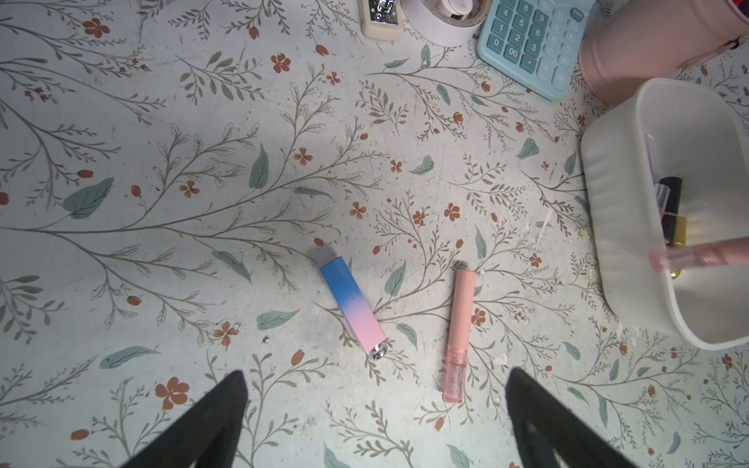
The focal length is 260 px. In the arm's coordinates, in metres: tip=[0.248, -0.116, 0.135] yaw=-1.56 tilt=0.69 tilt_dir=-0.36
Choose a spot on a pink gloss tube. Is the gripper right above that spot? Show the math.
Pink gloss tube: pixel (458, 333)
Going straight down, the gripper lands at: (331, 327)
Error right in the picture: about 0.108 m
Error up in the picture: about -0.008 m
Picture right, in the arm's axes = (cos(yaw), sin(yaw)) = (cos(-1.56), sin(-1.56)) = (0.011, -1.000)
Picture up, in the arm's axes = (-sin(yaw), cos(yaw)) = (1.000, 0.011)
Move = error right * picture right + error up * picture up = 0.108 * (0.011, -1.000) + (-0.008) * (1.000, 0.011) = (-0.007, -0.108) m
Goal = tip + move = (0.248, -0.116) + (-0.007, -0.108) = (0.241, -0.224) m
Length of the move = sqrt((-0.007)^2 + (-0.108)^2) = 0.108 m
Lined up (within 0.02 m)? 0.108 >= 0.02, so no
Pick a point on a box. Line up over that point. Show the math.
Box: pixel (624, 226)
Going straight down, the gripper lands at: (331, 327)
Error right in the picture: about 0.266 m
Error up in the picture: about 0.080 m
Picture right, in the arm's axes = (cos(yaw), sin(yaw)) = (cos(-1.56), sin(-1.56)) = (0.011, -1.000)
Picture up, in the arm's axes = (-sin(yaw), cos(yaw)) = (1.000, 0.011)
Move = error right * picture right + error up * picture up = 0.266 * (0.011, -1.000) + 0.080 * (1.000, 0.011) = (0.083, -0.265) m
Goal = tip + move = (0.248, -0.116) + (0.083, -0.265) = (0.331, -0.381) m
Length of the move = sqrt(0.083^2 + (-0.265)^2) = 0.278 m
Lined up to begin with (within 0.02 m)? 0.278 >= 0.02, so no
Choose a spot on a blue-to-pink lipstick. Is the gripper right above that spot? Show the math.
Blue-to-pink lipstick: pixel (353, 308)
Going straight down, the gripper lands at: (331, 327)
Error right in the picture: about 0.013 m
Error up in the picture: about 0.015 m
Picture right, in the arm's axes = (cos(yaw), sin(yaw)) = (cos(-1.56), sin(-1.56)) = (0.011, -1.000)
Picture up, in the arm's axes = (-sin(yaw), cos(yaw)) = (1.000, 0.011)
Move = error right * picture right + error up * picture up = 0.013 * (0.011, -1.000) + 0.015 * (1.000, 0.011) = (0.015, -0.013) m
Goal = tip + move = (0.248, -0.116) + (0.015, -0.013) = (0.263, -0.129) m
Length of the move = sqrt(0.015^2 + (-0.013)^2) = 0.01985 m
Lined up (within 0.02 m)? 0.01985 < 0.02, so yes
